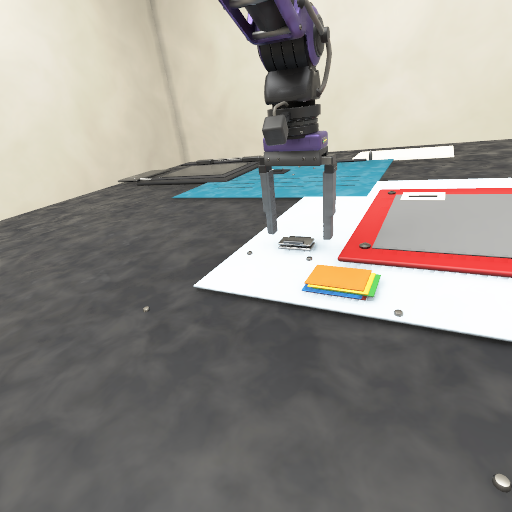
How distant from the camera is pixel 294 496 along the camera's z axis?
0.191 meters

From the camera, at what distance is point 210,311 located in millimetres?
386

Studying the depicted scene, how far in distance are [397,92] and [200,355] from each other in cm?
185.5

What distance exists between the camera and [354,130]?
185.8 centimetres

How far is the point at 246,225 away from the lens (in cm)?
66.1

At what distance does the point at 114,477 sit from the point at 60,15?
218.7 cm

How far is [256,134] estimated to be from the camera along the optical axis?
2.155 metres

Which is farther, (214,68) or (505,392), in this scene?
(214,68)

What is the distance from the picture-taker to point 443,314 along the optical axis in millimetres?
312

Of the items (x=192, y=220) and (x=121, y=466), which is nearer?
(x=121, y=466)

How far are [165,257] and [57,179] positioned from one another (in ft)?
4.929

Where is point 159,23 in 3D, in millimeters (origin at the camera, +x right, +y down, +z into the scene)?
(-651, -1568, 2142)

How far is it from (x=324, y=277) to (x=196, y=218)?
449 millimetres

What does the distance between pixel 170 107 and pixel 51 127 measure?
0.928 metres

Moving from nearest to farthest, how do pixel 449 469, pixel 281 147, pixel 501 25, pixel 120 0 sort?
pixel 449 469 < pixel 281 147 < pixel 501 25 < pixel 120 0

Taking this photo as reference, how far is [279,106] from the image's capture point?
36.6cm

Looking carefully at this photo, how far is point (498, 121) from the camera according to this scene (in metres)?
1.541

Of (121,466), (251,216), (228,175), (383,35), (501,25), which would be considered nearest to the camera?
(121,466)

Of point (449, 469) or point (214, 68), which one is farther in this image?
point (214, 68)

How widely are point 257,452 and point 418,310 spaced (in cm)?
21.0

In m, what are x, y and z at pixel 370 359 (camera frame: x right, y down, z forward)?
(0.101, 0.092, 0.281)

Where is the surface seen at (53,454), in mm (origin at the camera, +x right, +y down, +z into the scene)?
(-152, 149, 239)

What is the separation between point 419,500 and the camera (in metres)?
0.181
